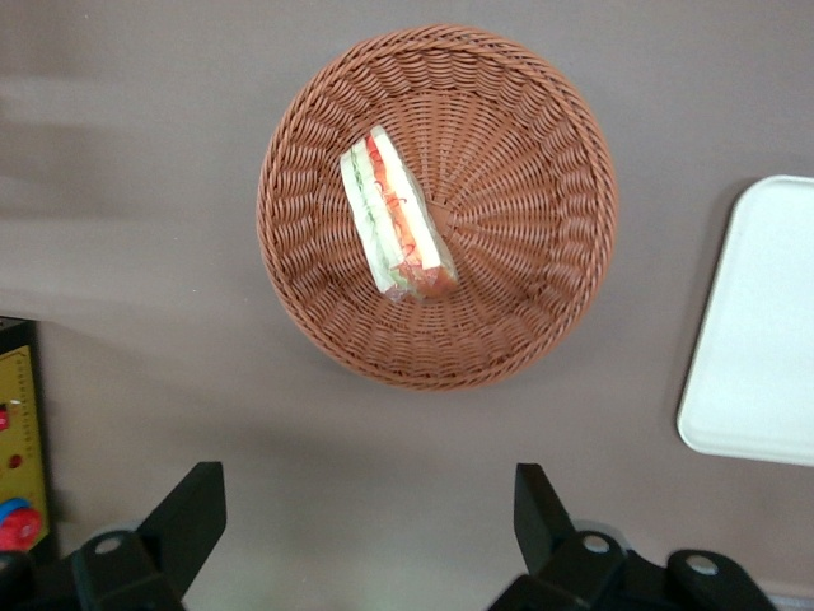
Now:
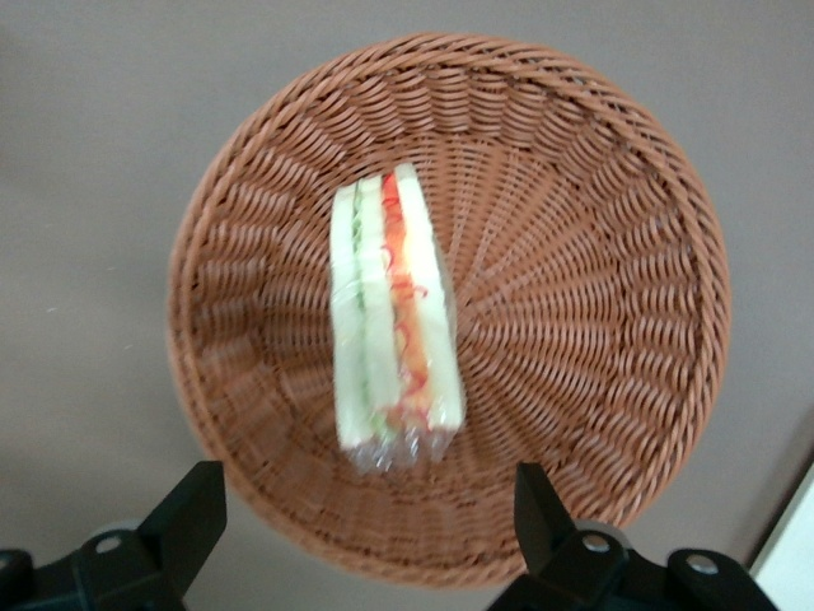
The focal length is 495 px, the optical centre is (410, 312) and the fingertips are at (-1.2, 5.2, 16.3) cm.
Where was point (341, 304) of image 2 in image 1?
[360, 221]
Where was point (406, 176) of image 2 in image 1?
[378, 134]
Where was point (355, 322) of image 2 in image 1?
[370, 228]
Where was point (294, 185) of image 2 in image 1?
[313, 162]
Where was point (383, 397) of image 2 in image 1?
[394, 261]
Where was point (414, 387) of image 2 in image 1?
[410, 251]
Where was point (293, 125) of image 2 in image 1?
[301, 126]
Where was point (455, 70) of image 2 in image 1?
[387, 58]
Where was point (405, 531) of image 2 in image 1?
[452, 359]
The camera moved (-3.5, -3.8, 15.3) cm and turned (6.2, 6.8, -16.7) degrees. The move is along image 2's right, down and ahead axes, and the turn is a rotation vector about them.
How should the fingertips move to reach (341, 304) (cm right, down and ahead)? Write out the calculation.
Same point in image 1: (360, 221)
Lens distortion: small
With the camera's turn undone = (360, 221) rotated by (-6.2, -6.8, 16.7) degrees = (322, 255)
Disparity in y = 255 − 304 = -49 px
Pixels from centre = 255 − 312 = -57 px
Depth = (focal length × move down − pixels from centre × move ahead) / disparity = (495 × (-3.8) − (-57) × 15.3) / (-49) = (-1881 − (-872.1)) / (-49) = -1008.9 / (-49) = 20.6 cm
Right of the camera = (x − centre x) × depth / focal length = (341 − 410) × 20.6 / 495 = -2.9 cm
Down from the camera = (y − centre y) × depth / focal length = (304 − 312) × 20.6 / 495 = -0.3 cm
From the fingertips = (right, down, depth) − fingertips = (-2.9, -0.3, 20.6) − (-1.2, 5.2, 16.3) = (-1.7, -5.5, 4.3) cm
If I closed now, would that point be between the fingertips? no
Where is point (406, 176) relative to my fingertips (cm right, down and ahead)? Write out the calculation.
Same point in image 1: (378, 134)
Lens distortion: small
With the camera's turn undone = (378, 134) rotated by (-6.2, -6.8, 16.7) degrees = (365, 181)
Disparity in x = 365 − 406 = -41 px
Pixels from centre = 365 − 410 = -45 px
Depth = (focal length × move right − pixels from centre × move ahead) / disparity = (495 × (-3.5) − (-45) × 15.3) / (-41) = (-1732.5 − (-688.5)) / (-41) = -1044 / (-41) = 25.5 cm
Right of the camera = (x − centre x) × depth / focal length = (406 − 410) × 25.5 / 495 = -0.2 cm
Down from the camera = (y − centre y) × depth / focal length = (176 − 312) × 25.5 / 495 = -7.0 cm
From the fingertips = (right, down, depth) − fingertips = (-0.2, -7.0, 25.5) − (-1.2, 5.2, 16.3) = (1.0, -12.2, 9.2) cm
If I closed now, would that point be between the fingertips? no
